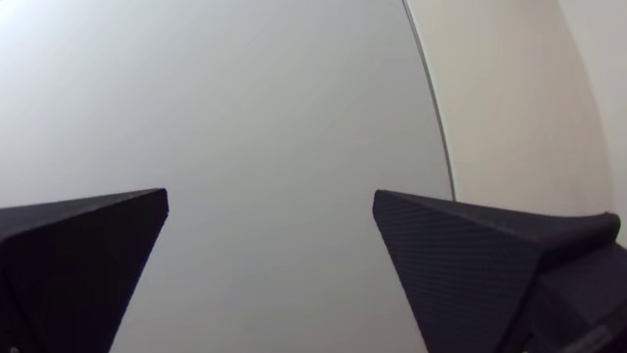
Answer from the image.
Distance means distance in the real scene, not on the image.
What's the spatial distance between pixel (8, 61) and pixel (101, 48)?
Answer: 34 cm.
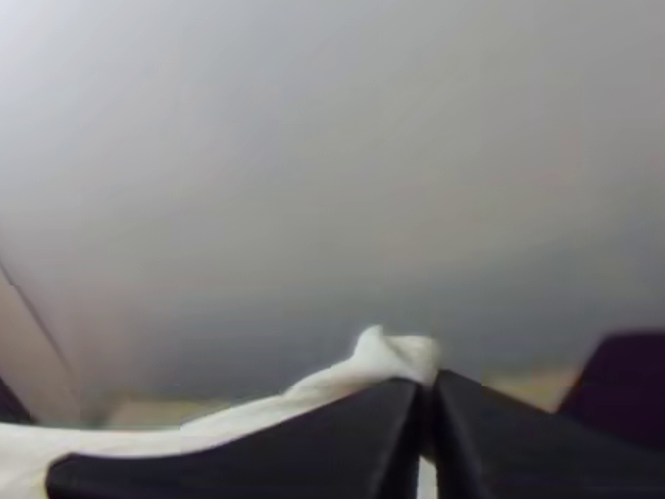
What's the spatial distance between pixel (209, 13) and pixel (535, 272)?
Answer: 58 cm.
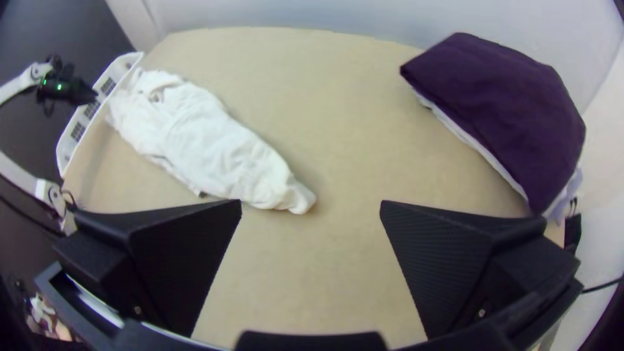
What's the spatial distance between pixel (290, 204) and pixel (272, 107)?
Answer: 17 cm.
